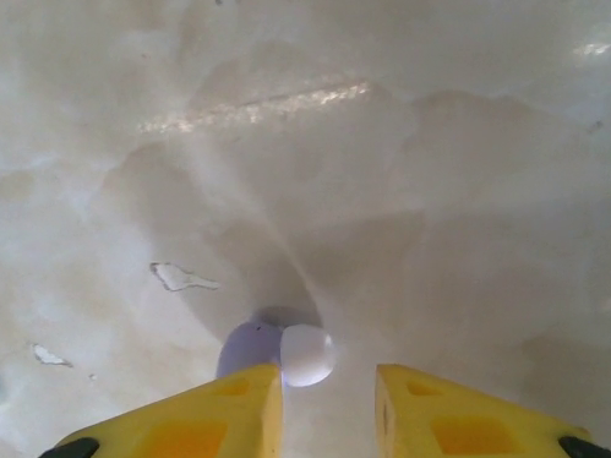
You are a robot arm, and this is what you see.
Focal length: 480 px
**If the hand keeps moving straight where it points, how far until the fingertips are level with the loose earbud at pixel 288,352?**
0.7 cm

